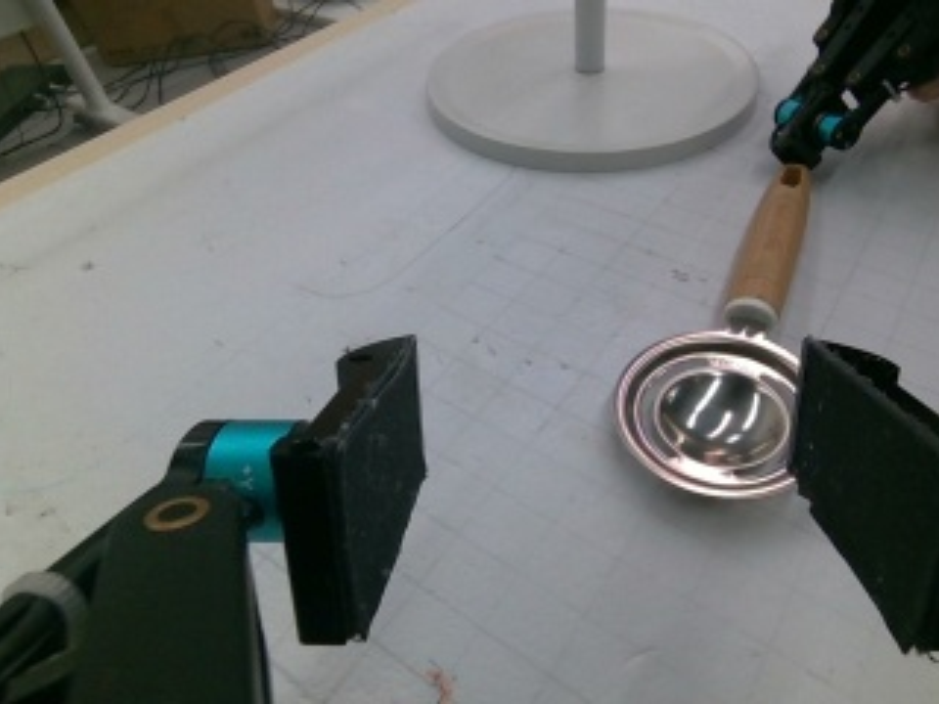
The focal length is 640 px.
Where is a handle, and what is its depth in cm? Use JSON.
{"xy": [764, 268], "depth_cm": 25.7}
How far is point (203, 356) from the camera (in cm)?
26.2
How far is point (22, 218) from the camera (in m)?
0.339
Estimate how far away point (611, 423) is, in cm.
23.1
